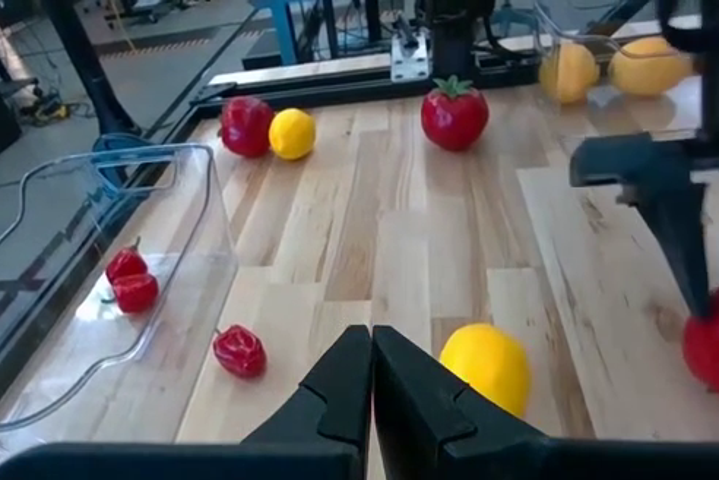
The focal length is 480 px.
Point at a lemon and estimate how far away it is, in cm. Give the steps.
Position in the image: (485, 365)
Edges: (450, 334), (528, 386)
Size in pixels = √((528 - 450)² + (386 - 334)²) = 94 px
Physical size ≈ 4.8 cm
Depth = focal length · physical size / size in pixels = 480 · 4.8 / 94 = 24.5 cm
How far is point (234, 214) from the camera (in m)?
0.486
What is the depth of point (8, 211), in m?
2.476
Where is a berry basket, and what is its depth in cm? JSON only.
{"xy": [79, 278], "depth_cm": 43.7}
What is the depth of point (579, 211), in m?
0.399
